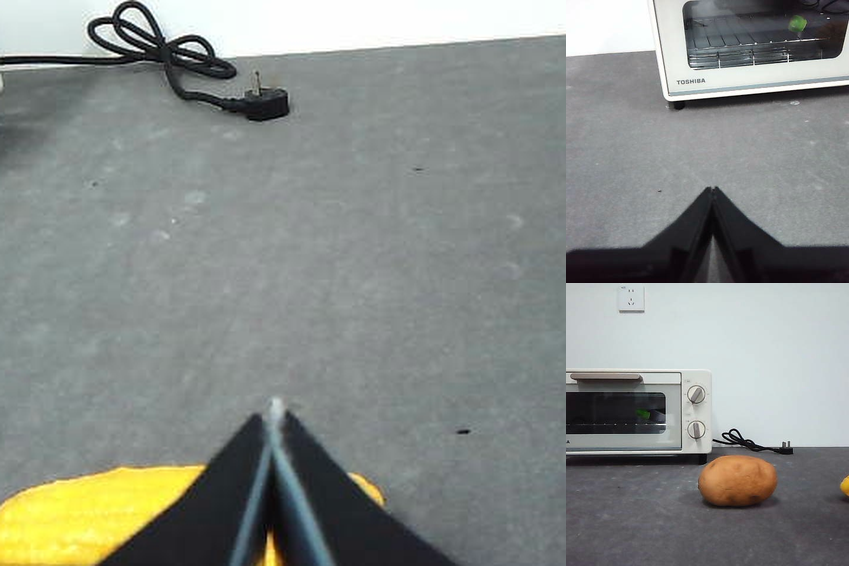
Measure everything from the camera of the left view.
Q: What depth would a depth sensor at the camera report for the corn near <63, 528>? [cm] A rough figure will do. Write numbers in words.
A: twenty-two centimetres
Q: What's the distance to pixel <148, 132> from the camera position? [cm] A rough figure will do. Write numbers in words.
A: fifty-eight centimetres
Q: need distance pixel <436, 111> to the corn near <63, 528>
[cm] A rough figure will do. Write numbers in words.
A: forty-six centimetres
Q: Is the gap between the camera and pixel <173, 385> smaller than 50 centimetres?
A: yes
